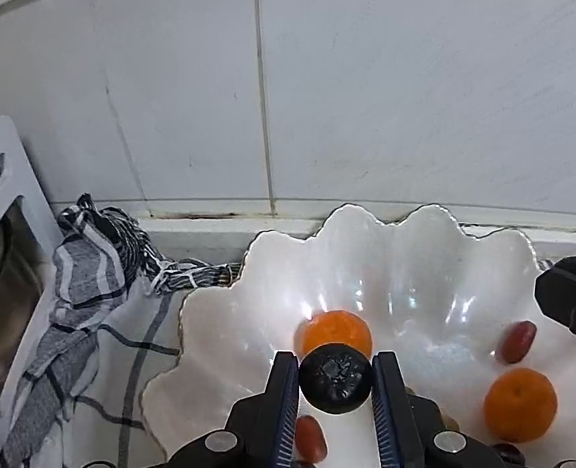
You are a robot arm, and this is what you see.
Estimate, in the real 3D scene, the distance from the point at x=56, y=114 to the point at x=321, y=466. ~305 millimeters
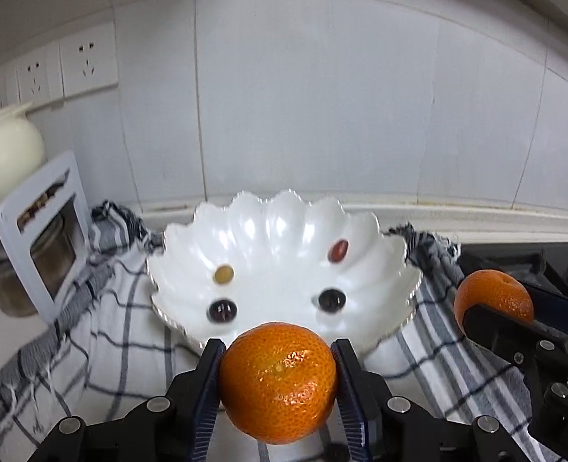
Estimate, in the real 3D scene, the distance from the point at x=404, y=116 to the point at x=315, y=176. ~164 millimeters
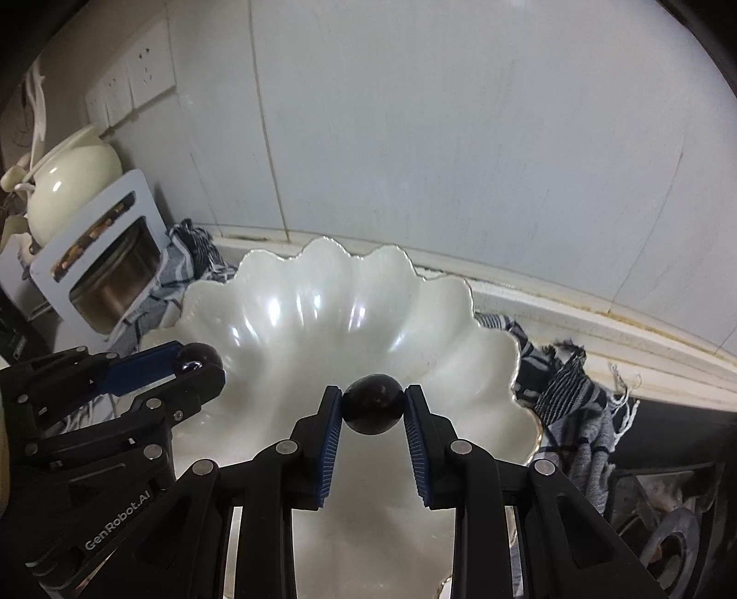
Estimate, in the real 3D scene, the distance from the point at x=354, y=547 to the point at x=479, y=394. ~136 millimeters
